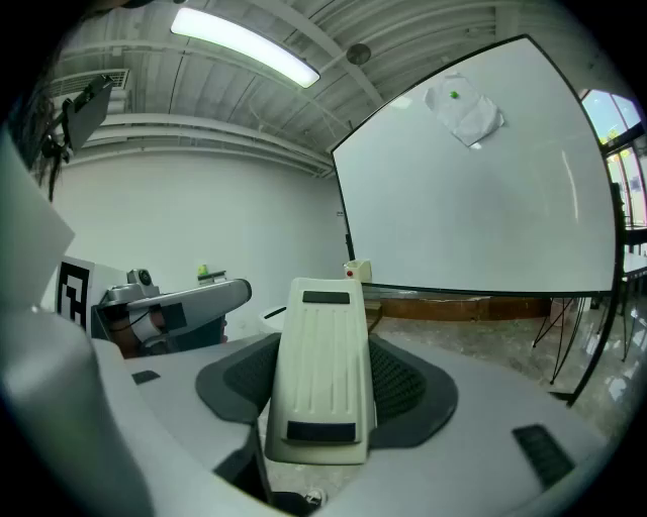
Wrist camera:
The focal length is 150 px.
Give me the range from the camera to the spot at pixel (459,307). Report lengths in cm. Answer: 132
what depth is the spot at pixel (259,205) at
Report lengths in cm. Answer: 191
Any idea how far the spot at pixel (306,200) is from the point @ (321,369)? Report lengths in cm. Answer: 270
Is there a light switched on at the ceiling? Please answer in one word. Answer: Yes
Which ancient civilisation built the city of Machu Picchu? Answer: Machu Picchu was built by the Inca civilisation in the fifteenth century.
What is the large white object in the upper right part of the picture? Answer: It is a whiteboard with a thin dark frame.
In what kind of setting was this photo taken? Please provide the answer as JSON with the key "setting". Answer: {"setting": "indoor workspace"}
